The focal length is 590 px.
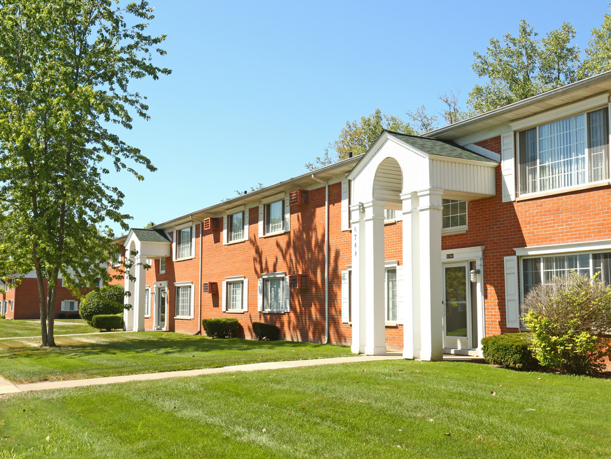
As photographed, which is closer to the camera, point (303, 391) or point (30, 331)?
point (303, 391)

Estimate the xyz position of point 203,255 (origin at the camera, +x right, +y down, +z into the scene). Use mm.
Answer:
(-4836, 1259, 28047)

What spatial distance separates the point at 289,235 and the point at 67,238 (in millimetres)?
7513

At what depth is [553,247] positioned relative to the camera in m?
12.3

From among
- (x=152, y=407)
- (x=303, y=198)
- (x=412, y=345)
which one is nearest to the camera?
(x=152, y=407)

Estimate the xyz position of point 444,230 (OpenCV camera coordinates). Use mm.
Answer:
(3579, 25, 15168)

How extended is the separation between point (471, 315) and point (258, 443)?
9.58 meters

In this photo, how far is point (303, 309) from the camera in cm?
2039

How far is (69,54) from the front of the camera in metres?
19.4

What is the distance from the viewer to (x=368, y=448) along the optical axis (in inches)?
230

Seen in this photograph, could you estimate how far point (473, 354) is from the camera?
14208 mm

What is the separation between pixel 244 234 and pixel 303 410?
17.3 metres

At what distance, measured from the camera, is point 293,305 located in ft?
68.7

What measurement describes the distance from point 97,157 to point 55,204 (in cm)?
252

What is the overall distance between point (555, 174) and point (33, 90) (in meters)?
15.7

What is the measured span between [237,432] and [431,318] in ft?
22.3

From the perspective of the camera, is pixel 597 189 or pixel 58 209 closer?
pixel 597 189

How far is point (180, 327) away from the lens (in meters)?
29.9

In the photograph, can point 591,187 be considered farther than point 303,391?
Yes

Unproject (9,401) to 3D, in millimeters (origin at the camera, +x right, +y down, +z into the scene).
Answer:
(-4483, 2606, 8900)

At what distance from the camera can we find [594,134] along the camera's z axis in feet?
38.7

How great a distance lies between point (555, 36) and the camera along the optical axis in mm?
33108

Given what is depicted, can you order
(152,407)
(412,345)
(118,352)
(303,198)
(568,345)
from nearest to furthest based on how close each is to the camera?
(152,407) < (568,345) < (412,345) < (118,352) < (303,198)
